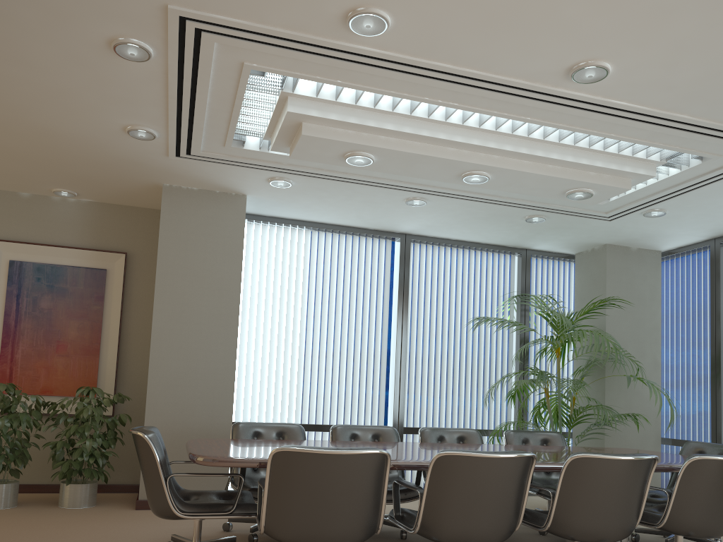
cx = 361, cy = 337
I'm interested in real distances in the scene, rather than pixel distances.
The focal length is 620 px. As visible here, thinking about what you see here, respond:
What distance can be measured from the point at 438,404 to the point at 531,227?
7.51 feet

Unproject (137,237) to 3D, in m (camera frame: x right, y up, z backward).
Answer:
(-2.42, 1.08, -6.71)

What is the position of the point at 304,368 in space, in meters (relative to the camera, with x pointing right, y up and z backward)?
(-0.64, -0.36, -7.01)

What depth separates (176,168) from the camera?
548 cm

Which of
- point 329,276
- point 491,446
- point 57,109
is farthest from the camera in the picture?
point 329,276

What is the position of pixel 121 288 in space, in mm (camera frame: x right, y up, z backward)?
(-2536, 509, -6568)

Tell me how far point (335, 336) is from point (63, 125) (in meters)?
3.48

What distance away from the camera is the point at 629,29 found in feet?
10.4

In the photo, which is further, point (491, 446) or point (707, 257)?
point (707, 257)

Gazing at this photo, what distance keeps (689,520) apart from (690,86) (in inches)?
105

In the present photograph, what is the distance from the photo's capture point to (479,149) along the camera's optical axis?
4511 mm

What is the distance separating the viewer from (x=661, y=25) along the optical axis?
3119mm

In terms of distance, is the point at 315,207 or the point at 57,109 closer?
the point at 57,109

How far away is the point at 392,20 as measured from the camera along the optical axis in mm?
3174

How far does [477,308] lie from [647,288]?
6.66ft

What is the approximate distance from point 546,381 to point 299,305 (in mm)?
2785

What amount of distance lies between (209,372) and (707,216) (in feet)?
16.7

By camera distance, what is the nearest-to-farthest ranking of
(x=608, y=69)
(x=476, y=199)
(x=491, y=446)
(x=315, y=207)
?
(x=608, y=69) → (x=491, y=446) → (x=476, y=199) → (x=315, y=207)

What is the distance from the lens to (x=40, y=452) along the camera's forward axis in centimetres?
628

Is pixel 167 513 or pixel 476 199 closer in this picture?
pixel 167 513

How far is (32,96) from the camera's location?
4.21 m

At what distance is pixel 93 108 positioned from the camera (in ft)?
14.3

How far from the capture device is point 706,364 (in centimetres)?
710
